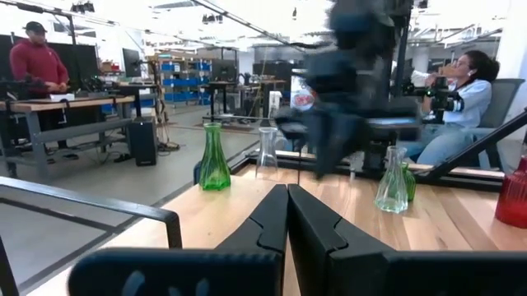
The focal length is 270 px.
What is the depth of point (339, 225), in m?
0.07
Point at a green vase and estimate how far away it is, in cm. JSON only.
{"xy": [215, 173], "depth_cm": 53.0}
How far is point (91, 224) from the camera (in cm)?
210.6
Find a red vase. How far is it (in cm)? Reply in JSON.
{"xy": [511, 208], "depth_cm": 49.6}
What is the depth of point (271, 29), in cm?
484.9
